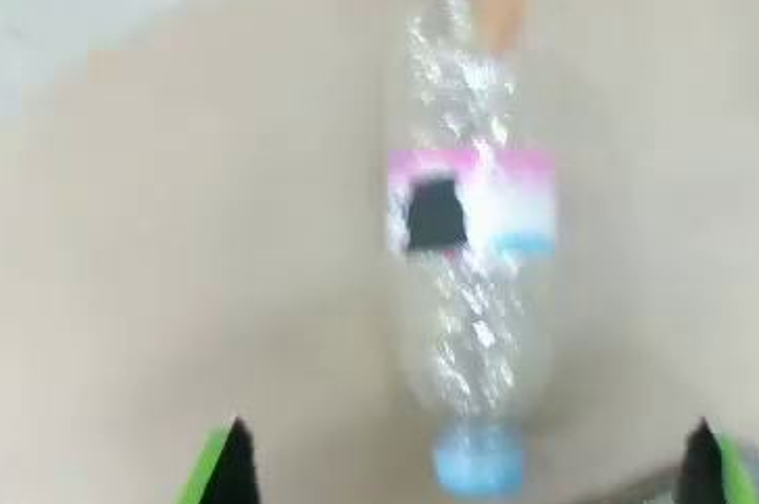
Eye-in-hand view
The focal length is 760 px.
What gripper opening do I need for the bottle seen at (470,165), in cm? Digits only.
5.4
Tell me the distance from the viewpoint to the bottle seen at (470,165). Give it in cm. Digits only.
23.7
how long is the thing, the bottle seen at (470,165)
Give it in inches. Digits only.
6.5
